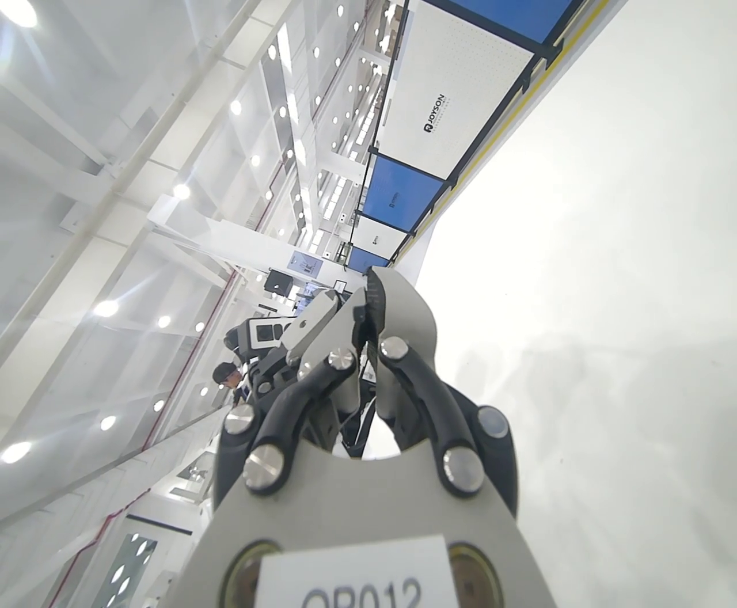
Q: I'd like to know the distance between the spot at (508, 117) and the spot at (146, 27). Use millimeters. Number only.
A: 5531
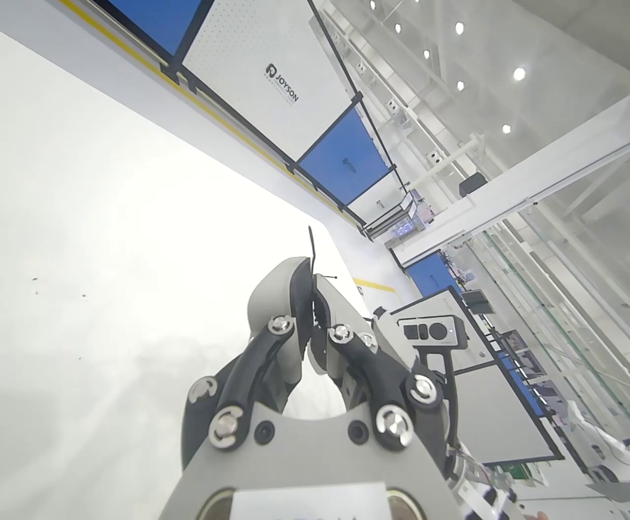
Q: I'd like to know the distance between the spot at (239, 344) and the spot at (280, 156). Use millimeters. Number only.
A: 2669
